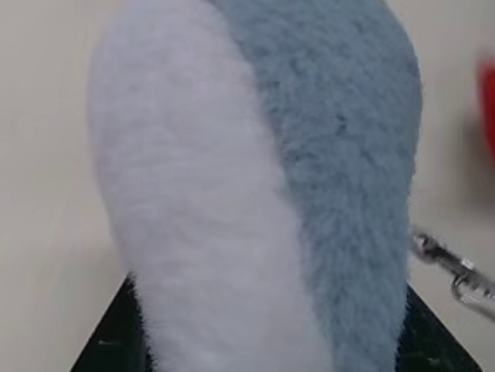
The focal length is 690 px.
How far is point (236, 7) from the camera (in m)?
0.07
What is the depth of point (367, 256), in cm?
6.2
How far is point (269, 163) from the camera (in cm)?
6.1
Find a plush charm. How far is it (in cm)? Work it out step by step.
Pixel: (257, 82)
Edges: (125, 262), (405, 262)
Span in the image = 405 − 125 = 280 px
Physical span ≈ 2.7 cm
Distance from the camera = focal length × physical span ÷ span in the image = 690 × 2.7 ÷ 280 = 6.7 cm
